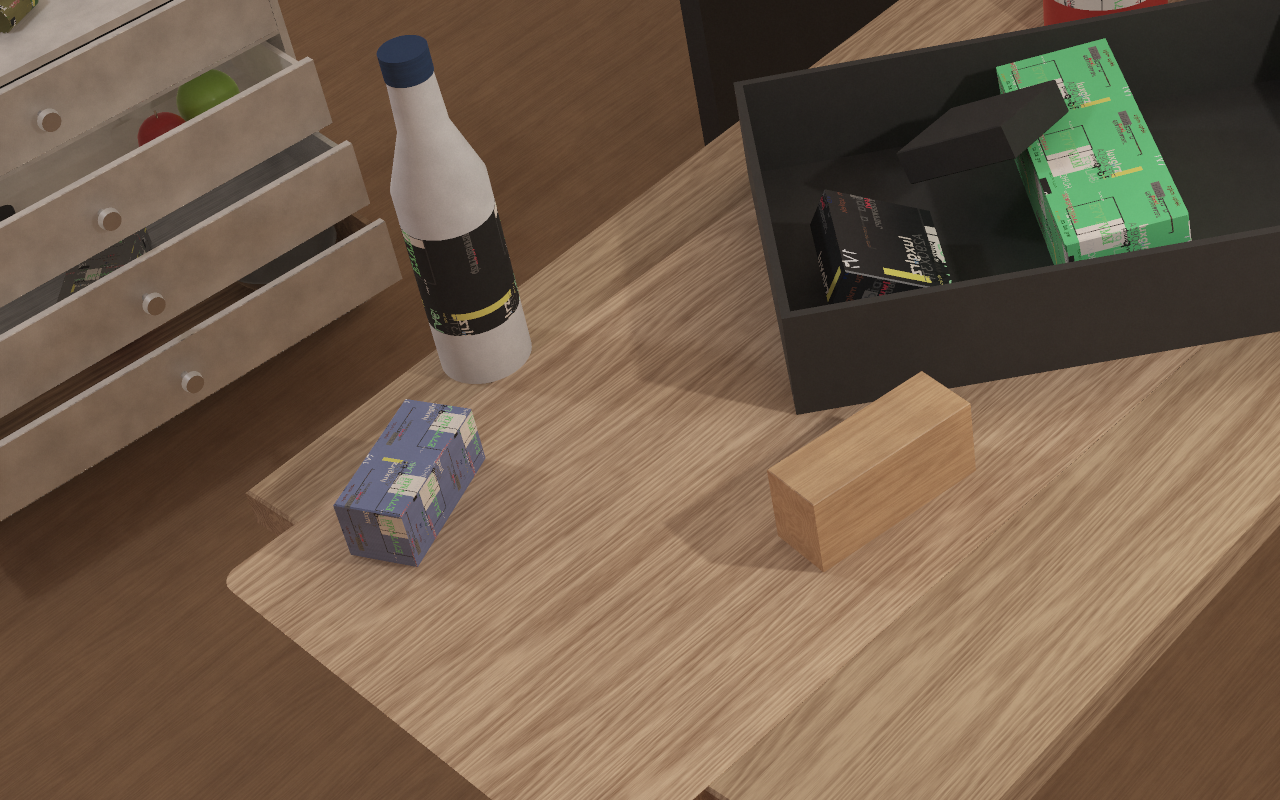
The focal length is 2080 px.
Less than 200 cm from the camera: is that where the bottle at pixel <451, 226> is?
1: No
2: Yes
2: Yes

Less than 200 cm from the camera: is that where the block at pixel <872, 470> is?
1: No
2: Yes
2: Yes

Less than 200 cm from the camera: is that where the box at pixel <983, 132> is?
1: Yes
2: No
1: Yes

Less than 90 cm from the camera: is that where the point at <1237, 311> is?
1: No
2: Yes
1: No

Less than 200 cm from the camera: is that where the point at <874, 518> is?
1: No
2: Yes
2: Yes

